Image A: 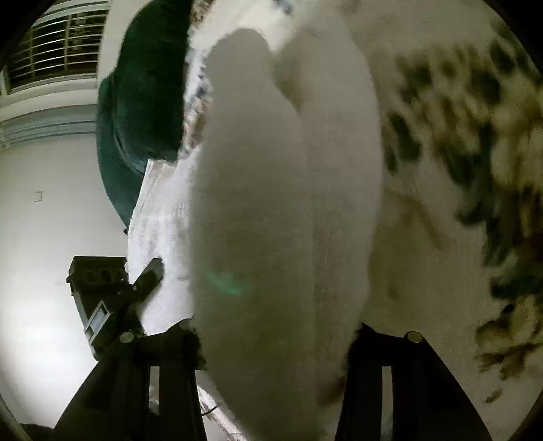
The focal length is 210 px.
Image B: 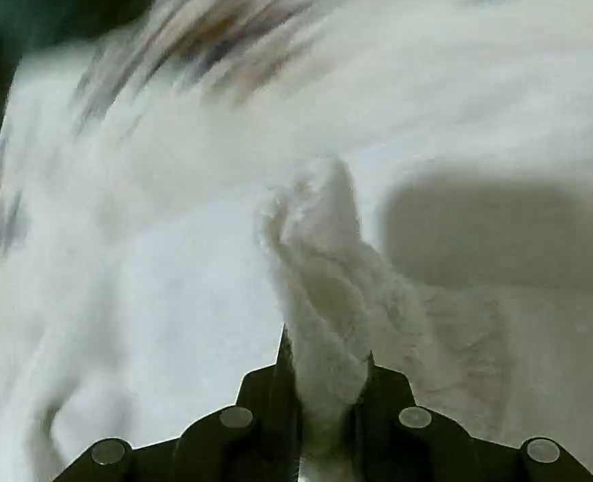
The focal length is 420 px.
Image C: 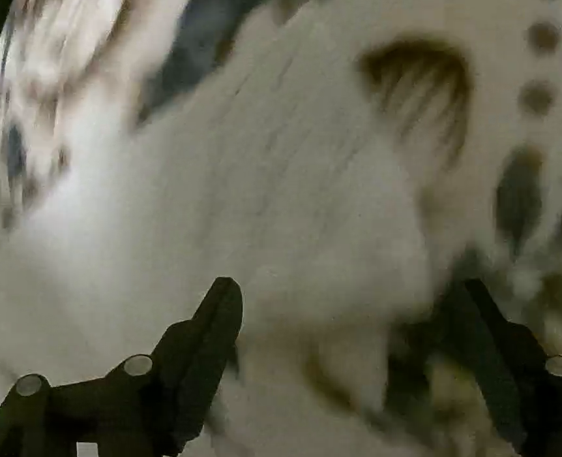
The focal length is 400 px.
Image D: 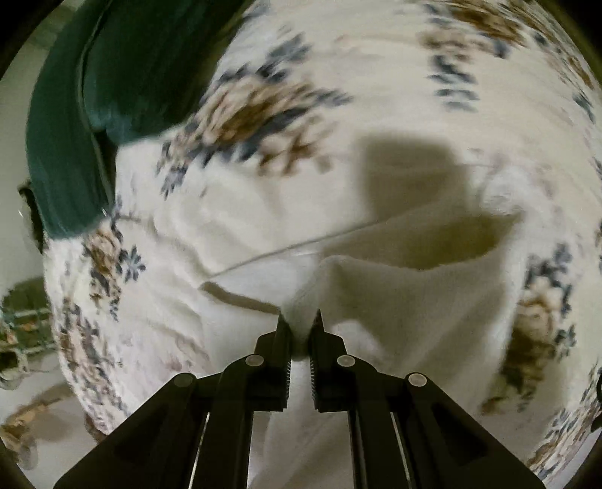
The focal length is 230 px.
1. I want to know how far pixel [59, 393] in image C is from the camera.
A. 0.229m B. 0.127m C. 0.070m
C
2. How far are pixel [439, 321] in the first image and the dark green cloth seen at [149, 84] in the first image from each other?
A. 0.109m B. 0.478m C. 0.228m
B
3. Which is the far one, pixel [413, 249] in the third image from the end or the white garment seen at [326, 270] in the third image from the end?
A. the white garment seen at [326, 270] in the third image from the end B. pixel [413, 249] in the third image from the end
B
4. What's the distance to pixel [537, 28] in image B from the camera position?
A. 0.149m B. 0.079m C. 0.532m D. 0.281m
A
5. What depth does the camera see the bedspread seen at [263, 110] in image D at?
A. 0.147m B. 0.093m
A
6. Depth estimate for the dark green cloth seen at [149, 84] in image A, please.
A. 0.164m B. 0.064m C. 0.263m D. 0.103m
C
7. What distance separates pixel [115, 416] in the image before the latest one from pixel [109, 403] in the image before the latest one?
0.004m
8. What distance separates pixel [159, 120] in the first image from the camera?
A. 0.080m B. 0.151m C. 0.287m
C
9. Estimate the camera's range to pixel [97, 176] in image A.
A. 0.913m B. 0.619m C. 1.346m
C
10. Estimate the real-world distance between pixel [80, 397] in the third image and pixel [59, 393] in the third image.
0.007m
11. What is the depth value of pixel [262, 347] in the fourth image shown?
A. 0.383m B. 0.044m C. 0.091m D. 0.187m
C
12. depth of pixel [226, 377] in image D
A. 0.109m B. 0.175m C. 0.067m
C
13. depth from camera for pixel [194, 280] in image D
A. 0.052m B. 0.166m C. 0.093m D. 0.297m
B
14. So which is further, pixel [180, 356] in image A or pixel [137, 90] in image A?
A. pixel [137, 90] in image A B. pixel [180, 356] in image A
A
